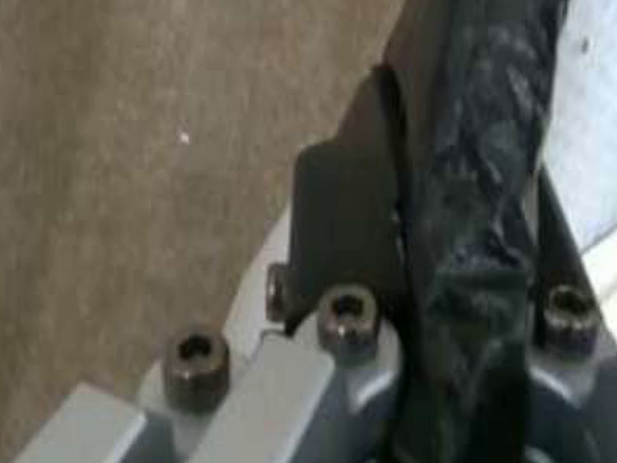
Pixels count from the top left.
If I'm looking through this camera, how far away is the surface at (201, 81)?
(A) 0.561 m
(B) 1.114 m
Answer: (A)
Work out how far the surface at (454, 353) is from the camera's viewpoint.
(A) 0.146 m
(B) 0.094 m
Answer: (B)
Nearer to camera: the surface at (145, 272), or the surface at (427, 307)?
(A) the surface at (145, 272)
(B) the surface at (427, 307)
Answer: (B)
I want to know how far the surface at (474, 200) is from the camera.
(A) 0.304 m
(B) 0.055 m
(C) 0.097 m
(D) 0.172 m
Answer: (C)
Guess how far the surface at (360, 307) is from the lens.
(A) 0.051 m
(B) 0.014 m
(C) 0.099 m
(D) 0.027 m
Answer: (C)
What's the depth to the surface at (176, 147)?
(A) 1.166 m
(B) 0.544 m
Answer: (B)
